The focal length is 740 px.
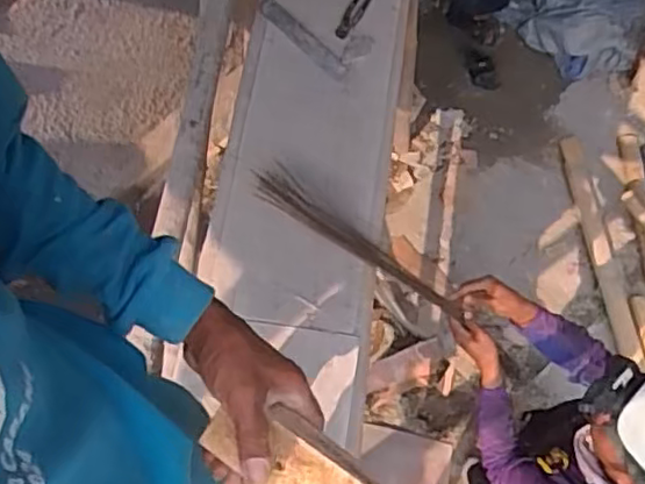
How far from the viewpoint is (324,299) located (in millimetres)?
1425

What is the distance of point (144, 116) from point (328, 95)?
1425mm

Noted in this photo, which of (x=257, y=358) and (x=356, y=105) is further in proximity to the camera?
(x=356, y=105)

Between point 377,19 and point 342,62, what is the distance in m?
0.13

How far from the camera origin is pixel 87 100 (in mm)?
2580

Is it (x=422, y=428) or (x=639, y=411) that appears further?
(x=422, y=428)

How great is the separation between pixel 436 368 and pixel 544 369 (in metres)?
0.39

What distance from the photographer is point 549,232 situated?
2841mm

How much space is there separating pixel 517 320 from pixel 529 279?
1348 mm

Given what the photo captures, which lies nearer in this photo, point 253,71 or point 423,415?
point 253,71

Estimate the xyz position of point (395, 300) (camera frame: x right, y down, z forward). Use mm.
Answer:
(281, 225, 2833)

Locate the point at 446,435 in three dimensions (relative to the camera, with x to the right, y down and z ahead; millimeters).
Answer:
(441, 686, 2610)

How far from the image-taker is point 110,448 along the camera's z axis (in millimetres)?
433

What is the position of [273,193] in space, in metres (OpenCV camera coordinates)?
(-0.096, -0.095, 1.466)

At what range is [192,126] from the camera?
1554 mm

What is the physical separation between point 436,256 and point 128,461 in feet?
7.89

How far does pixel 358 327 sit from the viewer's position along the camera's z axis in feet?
4.64

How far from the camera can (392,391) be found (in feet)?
9.00

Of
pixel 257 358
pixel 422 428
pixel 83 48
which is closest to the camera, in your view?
pixel 257 358

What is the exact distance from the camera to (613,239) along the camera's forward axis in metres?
2.74

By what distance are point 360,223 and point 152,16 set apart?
1249 millimetres

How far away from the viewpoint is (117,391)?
0.47 meters

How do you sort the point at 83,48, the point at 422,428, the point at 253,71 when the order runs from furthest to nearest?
1. the point at 422,428
2. the point at 83,48
3. the point at 253,71
